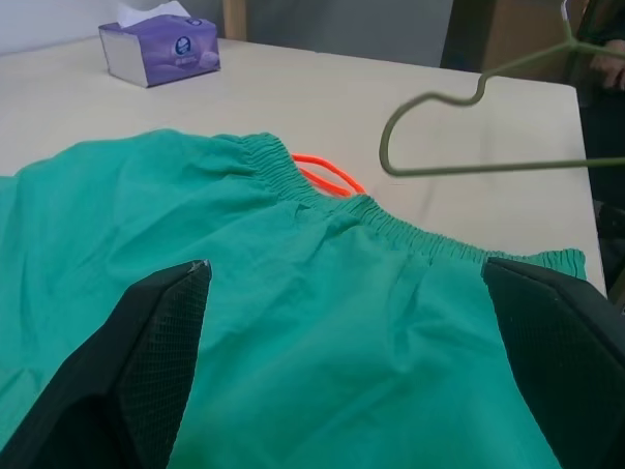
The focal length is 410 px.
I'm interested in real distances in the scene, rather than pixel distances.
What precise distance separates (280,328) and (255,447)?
0.156ft

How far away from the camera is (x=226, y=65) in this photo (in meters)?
0.595

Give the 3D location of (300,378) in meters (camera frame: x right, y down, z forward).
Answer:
(-0.004, 0.049, 0.138)

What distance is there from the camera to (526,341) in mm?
85

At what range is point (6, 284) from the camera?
0.620 feet

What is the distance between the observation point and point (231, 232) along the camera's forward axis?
20.9 centimetres

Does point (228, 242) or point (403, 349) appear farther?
point (228, 242)

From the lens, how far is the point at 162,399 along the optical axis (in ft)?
0.237

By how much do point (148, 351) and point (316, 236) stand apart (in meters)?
0.147

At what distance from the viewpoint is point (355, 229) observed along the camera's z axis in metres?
0.218

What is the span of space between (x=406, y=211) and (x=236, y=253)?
115 millimetres

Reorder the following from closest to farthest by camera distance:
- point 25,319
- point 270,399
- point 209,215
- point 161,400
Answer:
point 161,400
point 270,399
point 25,319
point 209,215

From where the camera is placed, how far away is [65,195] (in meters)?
0.240

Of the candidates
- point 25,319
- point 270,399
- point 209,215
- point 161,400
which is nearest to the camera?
point 161,400

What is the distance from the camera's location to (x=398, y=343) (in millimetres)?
154

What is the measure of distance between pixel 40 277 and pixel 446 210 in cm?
22.9

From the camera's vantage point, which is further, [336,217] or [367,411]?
[336,217]

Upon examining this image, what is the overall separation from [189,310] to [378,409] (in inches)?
3.17

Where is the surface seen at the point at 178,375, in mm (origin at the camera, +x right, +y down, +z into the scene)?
(-27, 29, 82)

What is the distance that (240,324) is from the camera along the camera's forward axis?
157mm

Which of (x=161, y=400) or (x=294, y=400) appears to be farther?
(x=294, y=400)

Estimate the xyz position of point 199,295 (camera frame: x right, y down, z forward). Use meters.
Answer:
(-0.027, 0.015, 0.098)

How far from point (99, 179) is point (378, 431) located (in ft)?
0.716
